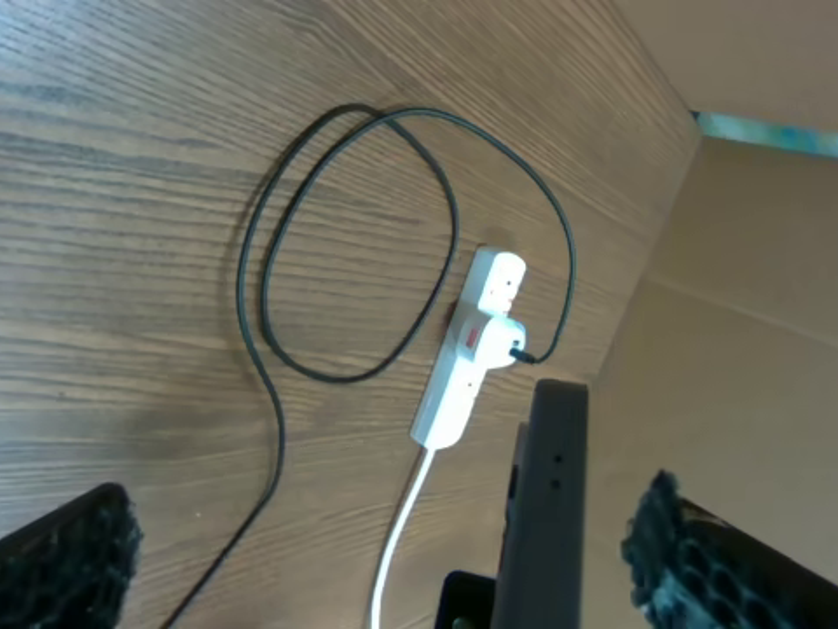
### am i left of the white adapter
yes

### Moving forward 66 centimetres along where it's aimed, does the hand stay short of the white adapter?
no

